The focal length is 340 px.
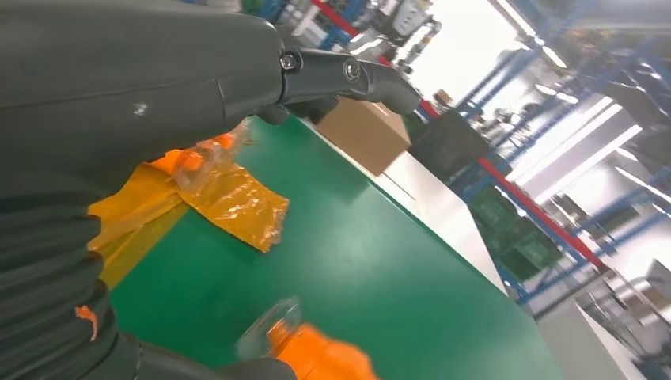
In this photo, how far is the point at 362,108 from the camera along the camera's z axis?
0.791 m

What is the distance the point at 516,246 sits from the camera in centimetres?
256.8
